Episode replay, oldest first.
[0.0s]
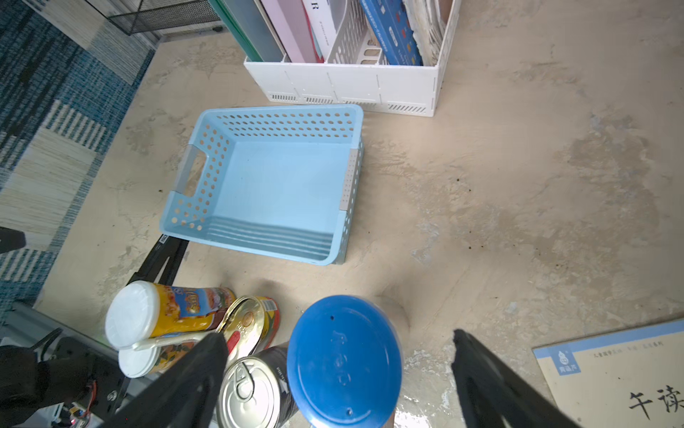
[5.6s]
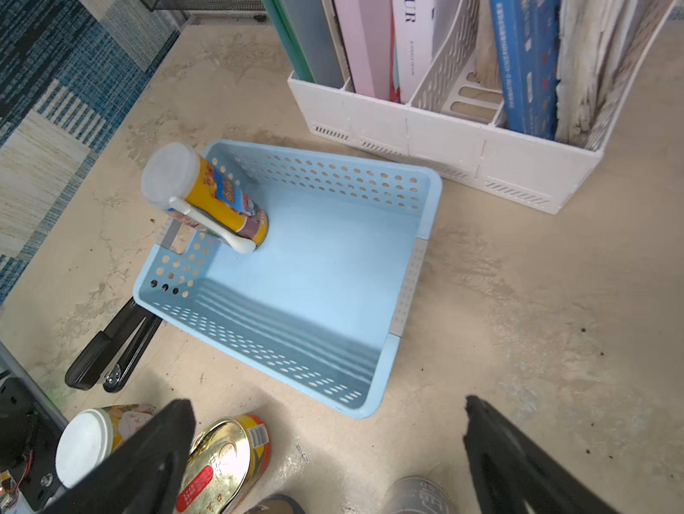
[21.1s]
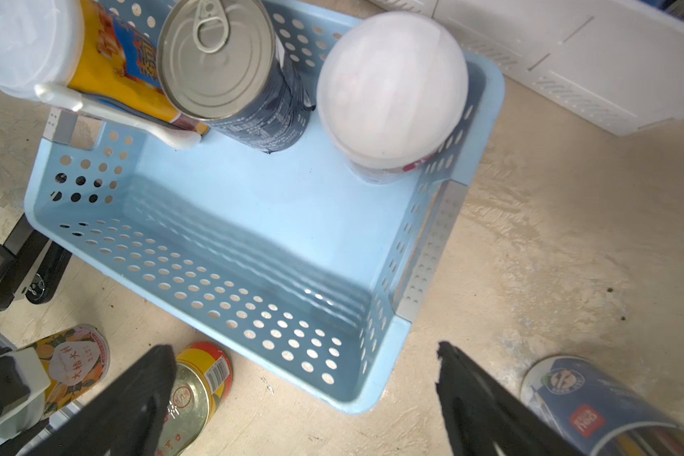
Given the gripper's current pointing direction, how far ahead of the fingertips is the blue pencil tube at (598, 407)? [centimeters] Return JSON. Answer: {"value_cm": 3.9}
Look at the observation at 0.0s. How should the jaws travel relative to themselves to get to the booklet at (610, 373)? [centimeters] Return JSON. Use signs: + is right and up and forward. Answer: {"right_cm": 27.8, "up_cm": -16.1, "forward_cm": 9.0}
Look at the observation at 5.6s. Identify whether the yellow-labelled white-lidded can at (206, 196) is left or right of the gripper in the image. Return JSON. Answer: {"value": "left"}
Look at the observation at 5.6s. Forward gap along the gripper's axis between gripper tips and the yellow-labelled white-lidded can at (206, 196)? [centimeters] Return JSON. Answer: {"value_cm": 22.9}
